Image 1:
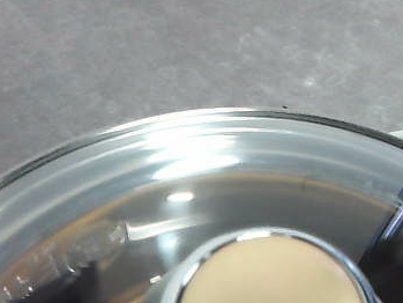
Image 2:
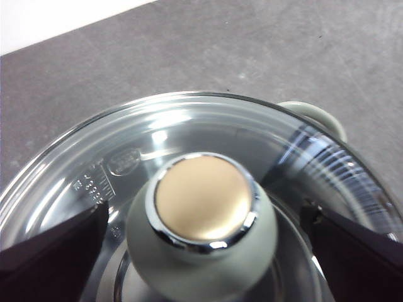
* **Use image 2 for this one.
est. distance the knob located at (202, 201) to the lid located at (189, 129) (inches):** 4.8
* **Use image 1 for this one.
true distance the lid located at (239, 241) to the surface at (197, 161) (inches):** 4.1
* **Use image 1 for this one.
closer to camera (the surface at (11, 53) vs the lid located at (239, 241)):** lid located at (239, 241)
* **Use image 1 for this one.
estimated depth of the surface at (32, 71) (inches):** 18.7
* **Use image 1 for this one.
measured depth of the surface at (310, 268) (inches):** 4.4
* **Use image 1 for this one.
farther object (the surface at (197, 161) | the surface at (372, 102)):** surface at (372, 102)
